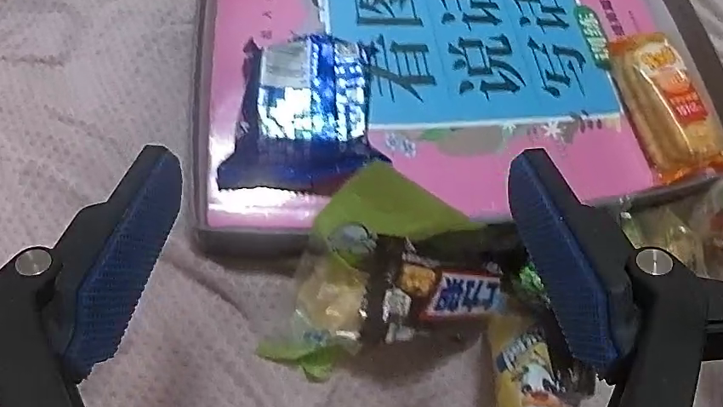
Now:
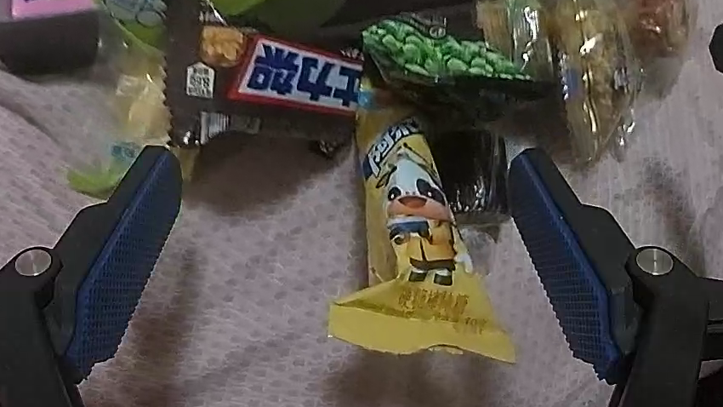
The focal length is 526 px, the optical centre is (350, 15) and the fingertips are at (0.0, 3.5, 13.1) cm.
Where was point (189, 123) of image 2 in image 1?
[377, 325]
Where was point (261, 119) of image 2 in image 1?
[433, 328]
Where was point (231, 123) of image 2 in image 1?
[416, 333]
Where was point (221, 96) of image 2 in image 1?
[413, 316]
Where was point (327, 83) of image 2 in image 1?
[478, 296]
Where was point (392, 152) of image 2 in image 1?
[525, 356]
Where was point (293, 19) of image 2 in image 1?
[457, 244]
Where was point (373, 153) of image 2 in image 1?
[507, 352]
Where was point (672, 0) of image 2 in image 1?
out of view
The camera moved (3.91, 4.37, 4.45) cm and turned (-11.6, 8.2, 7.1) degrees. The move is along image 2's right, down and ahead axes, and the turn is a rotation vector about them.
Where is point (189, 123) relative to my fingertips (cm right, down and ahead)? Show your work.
In image 1: (377, 325)
Lens distortion: too large to triangulate
Estimated depth ≈ 12.9 cm
Right of the camera ≈ -4.1 cm
Down from the camera ≈ 2.8 cm
Offset = (right, down, depth) - fingertips = (-4.1, 2.8, 12.9) - (0.0, 3.5, 13.1) = (-4.1, -0.7, -0.2) cm
Would the fingertips close on that exact spot? maybe
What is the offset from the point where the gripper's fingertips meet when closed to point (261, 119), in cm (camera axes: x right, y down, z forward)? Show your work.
In image 1: (433, 328)
Lens distortion: too large to triangulate
Estimated depth ≈ 13.2 cm
Right of the camera = (x - centre x) × depth / focal length = (261 - 350) × 13.2 / 526 = -2.2 cm
Down from the camera = (y - centre y) × depth / focal length = (119 - 15) × 13.2 / 526 = 2.6 cm
Offset = (right, down, depth) - fingertips = (-2.2, 2.6, 13.2) - (0.0, 3.5, 13.1) = (-2.2, -0.9, 0.1) cm
Would the fingertips close on that exact spot? maybe
